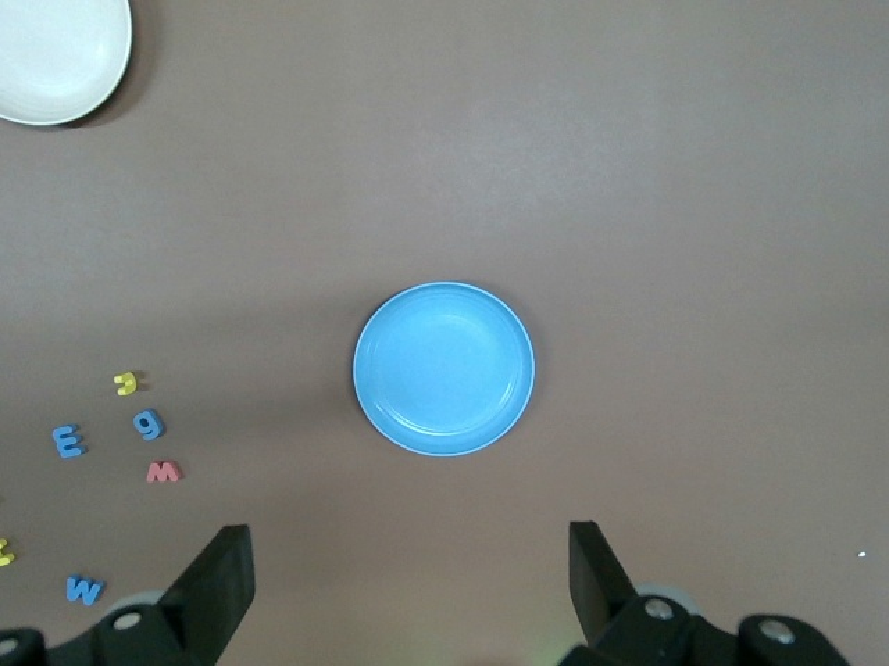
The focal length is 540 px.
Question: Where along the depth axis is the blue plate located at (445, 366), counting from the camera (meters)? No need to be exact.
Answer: 0.61 m

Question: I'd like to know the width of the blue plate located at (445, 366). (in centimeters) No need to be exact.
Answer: 20 cm

